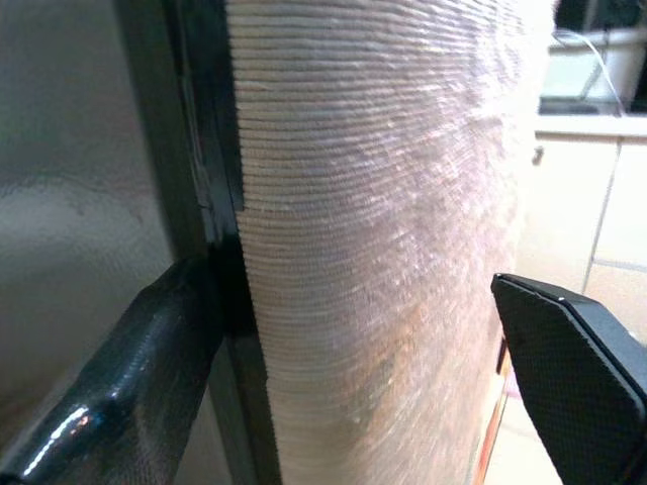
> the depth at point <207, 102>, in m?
0.066
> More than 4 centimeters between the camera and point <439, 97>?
Yes.
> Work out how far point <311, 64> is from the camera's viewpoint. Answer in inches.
2.5
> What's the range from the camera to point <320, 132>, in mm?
67
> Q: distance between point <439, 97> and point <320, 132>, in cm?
4.0
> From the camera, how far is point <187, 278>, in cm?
8.4
